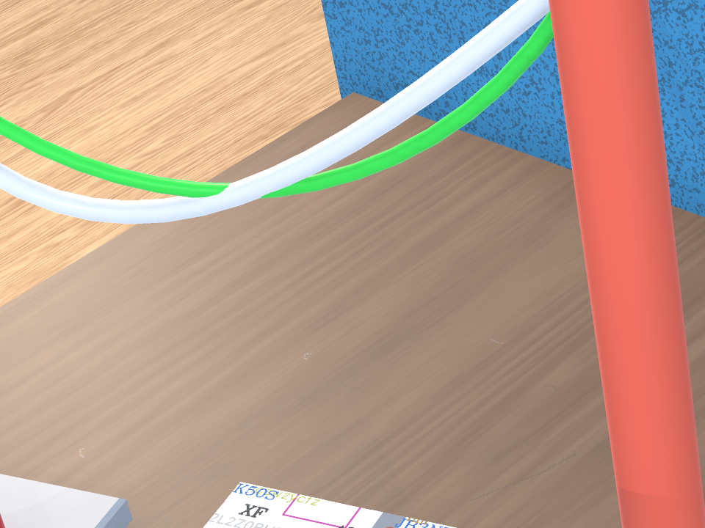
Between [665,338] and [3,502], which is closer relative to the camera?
[665,338]

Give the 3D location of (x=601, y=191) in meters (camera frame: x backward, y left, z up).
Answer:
(-0.599, -0.072, 0.021)

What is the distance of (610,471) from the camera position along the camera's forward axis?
85.8cm

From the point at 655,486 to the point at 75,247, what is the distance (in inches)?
86.42

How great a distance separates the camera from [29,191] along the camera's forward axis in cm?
72.8

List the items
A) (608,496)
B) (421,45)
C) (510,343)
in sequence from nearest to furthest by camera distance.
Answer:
(608,496) → (510,343) → (421,45)

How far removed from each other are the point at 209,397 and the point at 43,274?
6.022ft

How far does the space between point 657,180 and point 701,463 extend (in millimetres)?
278

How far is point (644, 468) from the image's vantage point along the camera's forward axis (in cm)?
65.3

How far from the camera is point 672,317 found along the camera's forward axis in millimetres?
626

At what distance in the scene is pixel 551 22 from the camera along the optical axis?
1.907ft

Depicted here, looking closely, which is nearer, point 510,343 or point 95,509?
point 95,509

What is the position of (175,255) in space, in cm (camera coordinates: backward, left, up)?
(-106.1, 9.1, 0.4)

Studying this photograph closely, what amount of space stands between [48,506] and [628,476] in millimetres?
311

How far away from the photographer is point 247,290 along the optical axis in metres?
1.021

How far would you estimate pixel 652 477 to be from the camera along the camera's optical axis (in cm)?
65.4

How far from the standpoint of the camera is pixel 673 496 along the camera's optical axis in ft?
2.162

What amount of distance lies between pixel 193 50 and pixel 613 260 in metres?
2.667

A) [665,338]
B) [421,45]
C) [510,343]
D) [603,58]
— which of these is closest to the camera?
[603,58]

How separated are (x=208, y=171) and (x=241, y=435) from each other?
78.80 inches

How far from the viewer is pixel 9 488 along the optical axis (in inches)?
35.25

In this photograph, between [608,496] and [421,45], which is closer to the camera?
[608,496]

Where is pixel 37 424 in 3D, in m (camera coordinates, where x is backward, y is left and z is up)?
(-0.958, 0.145, -0.074)
